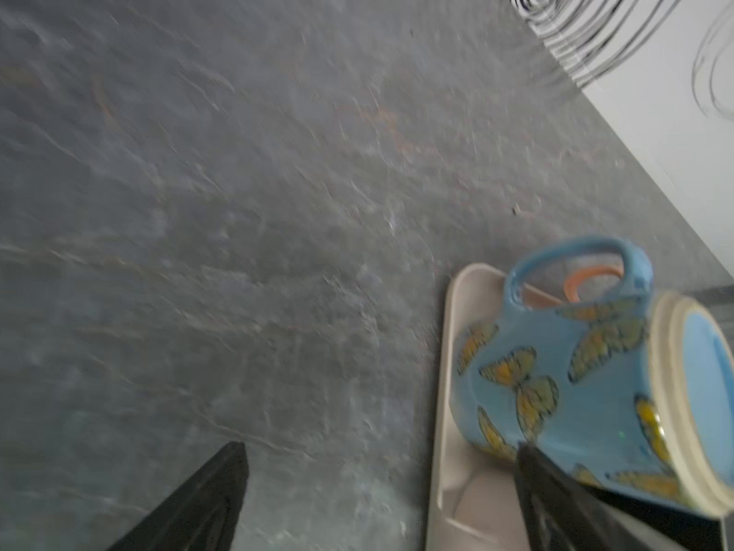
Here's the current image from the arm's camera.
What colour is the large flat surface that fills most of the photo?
The surface is grey with lighter streaks.
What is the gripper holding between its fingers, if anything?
nothing
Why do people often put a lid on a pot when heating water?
A lid keeps heat in, so the water boils sooner.
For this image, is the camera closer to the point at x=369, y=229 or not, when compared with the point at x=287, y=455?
No.
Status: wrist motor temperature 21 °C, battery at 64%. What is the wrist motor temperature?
21 °C
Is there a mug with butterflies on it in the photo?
yes
